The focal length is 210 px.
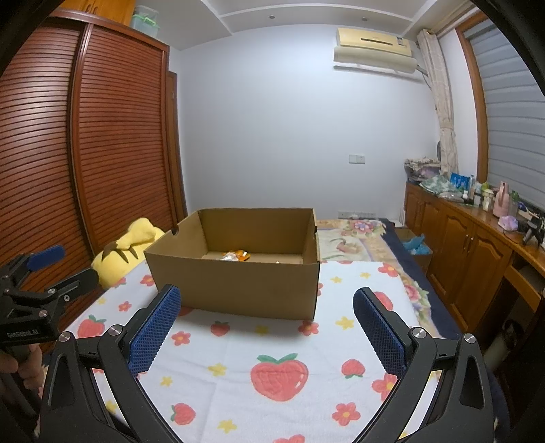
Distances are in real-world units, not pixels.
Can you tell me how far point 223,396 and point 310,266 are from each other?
8.55 inches

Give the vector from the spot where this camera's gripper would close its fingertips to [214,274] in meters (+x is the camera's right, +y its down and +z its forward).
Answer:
(-0.084, 0.039, 0.185)

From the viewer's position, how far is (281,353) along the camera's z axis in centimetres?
27.2

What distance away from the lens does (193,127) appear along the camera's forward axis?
6.835 feet

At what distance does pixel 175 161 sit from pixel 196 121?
0.51 m

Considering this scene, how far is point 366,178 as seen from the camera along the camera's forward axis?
1.97 metres

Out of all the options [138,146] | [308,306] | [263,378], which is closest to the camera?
[263,378]

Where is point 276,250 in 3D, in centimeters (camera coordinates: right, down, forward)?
(2.4, 6.4, 54.0)

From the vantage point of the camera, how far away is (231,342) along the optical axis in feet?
0.97

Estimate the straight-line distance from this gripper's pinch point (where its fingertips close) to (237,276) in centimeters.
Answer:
18.8

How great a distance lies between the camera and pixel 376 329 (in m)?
0.08

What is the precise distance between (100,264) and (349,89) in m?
2.33

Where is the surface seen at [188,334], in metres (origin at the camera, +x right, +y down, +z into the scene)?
(-0.134, 0.186, 0.307)

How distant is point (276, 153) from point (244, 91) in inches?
30.05

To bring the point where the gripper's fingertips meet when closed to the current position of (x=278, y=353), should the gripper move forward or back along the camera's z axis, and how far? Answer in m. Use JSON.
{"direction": "forward", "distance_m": 0.142}

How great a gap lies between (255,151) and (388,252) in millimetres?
1597

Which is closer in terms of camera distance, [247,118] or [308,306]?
[308,306]

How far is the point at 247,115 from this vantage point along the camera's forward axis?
6.380ft

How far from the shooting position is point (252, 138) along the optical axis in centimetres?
202.8

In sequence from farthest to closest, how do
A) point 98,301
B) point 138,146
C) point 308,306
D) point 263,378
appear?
point 138,146, point 98,301, point 308,306, point 263,378

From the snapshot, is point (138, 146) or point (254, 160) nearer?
point (138, 146)

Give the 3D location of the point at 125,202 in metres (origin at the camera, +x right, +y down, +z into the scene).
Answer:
(-0.748, -0.123, 0.920)

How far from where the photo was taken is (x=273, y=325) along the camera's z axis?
326 mm

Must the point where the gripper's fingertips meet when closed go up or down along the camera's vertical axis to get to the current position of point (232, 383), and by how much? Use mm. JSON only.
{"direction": "down", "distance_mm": 178}

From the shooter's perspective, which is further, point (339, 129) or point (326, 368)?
point (339, 129)

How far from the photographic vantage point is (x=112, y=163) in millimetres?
802

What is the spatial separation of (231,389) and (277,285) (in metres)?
0.17
